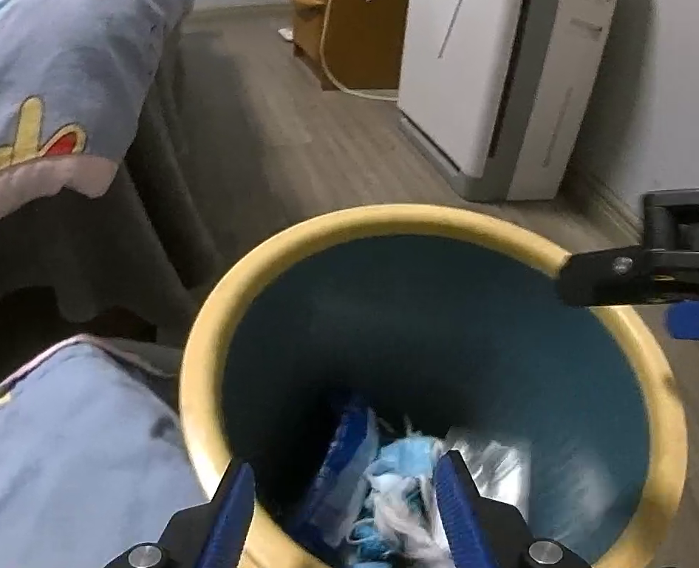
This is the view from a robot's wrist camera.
**Question:** Which is farther away in this picture, pixel 340,348 or pixel 76,428?
**Answer:** Pixel 340,348.

**Question:** Which is farther away in this picture, pixel 233,121 or pixel 266,14?
**Answer:** Pixel 266,14.

**Question:** Which is farther away in this picture, pixel 379,78 or pixel 432,52?
**Answer:** Pixel 379,78.

**Question:** Please report the distance between the lens and pixel 239,89.
**Answer:** 125.5 cm.

**Question:** dist pixel 340,348 to pixel 233,121?
**Answer:** 90.1 cm.

**Question:** Estimate how far pixel 76,428 lies from pixel 432,52 in the physical scene.
**Answer:** 89.7 cm.

**Question:** How far is pixel 379,78 located from pixel 239,89?
**Answer:** 41.0 cm.

